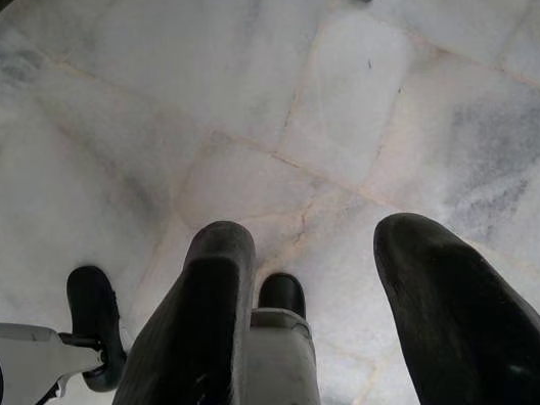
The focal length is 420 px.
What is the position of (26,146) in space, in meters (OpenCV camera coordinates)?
(-0.394, -0.090, 0.651)

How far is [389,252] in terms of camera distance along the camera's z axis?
0.089 meters

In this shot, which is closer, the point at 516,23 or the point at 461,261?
the point at 461,261

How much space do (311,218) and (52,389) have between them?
1.312 feet

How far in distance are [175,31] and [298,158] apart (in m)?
0.280

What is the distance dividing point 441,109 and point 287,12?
0.278 meters

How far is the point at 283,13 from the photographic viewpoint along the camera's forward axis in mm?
642

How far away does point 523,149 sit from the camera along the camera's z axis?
0.623 metres

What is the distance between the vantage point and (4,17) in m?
0.659

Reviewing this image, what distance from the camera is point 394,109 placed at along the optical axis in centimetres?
63.1

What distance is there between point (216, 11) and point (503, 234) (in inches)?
21.90

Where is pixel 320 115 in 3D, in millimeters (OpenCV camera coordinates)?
(77, -134, 634)

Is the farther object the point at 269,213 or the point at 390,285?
the point at 269,213

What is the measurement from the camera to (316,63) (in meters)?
0.637

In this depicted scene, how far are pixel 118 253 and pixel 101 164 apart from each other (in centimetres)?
14.4

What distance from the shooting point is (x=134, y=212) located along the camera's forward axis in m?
0.642

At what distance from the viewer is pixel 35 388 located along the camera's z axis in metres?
0.405

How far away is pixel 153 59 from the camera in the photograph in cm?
64.9

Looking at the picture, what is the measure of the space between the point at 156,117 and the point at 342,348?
457mm

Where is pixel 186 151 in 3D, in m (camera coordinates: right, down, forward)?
(-0.131, -0.079, 0.642)

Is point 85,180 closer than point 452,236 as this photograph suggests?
No
